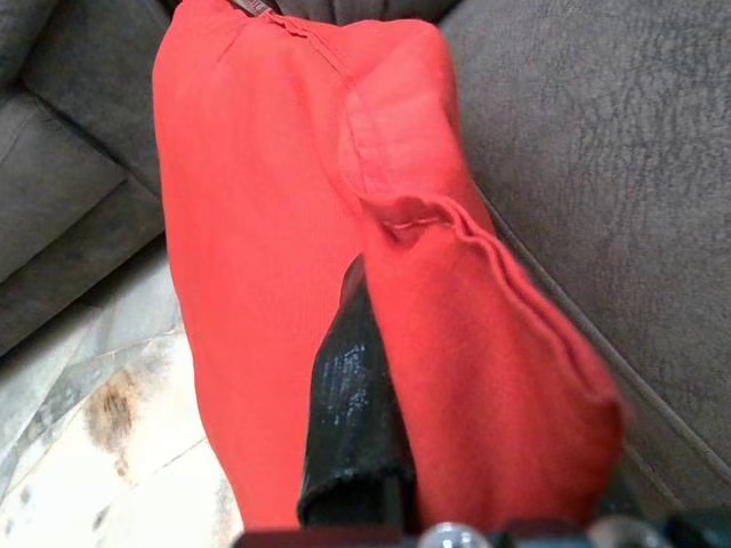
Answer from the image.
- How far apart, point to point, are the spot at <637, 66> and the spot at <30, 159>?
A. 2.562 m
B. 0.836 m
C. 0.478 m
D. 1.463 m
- B
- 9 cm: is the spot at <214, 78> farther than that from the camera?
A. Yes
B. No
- A
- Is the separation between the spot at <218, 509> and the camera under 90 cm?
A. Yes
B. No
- A
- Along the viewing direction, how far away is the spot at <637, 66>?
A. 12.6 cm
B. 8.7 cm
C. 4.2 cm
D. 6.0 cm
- A
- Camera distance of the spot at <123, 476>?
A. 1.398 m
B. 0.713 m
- B
